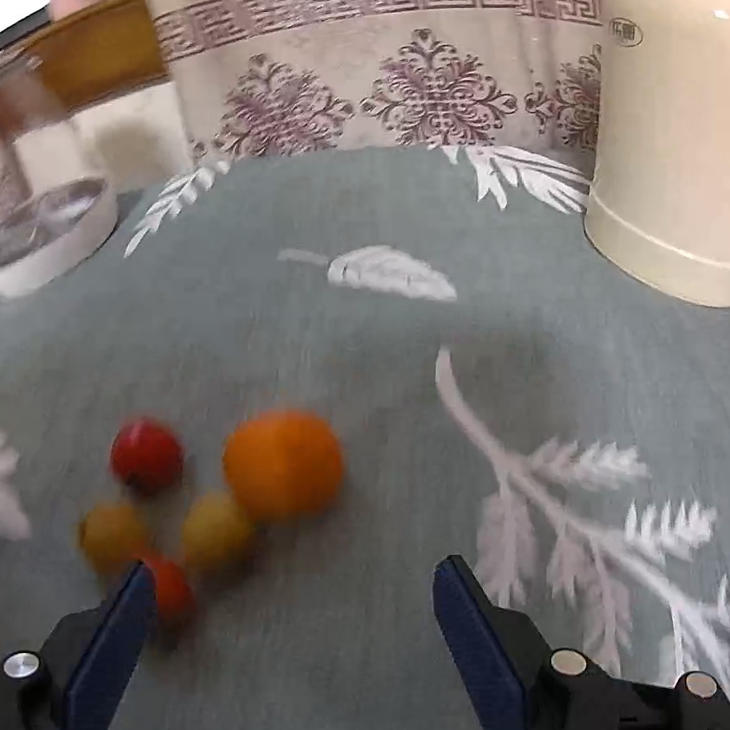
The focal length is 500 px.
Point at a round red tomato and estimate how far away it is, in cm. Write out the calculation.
Pixel: (145, 448)
Edge pixels: (115, 439), (181, 472)
Span in pixels = sqrt((181 - 115)^2 + (472 - 439)^2) = 74 px
Physical span ≈ 2.9 cm
Depth = focal length * physical span / span in pixels = 500 * 2.9 / 74 = 19.6 cm
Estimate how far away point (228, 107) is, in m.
0.386
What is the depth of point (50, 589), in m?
0.169
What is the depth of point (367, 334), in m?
0.219
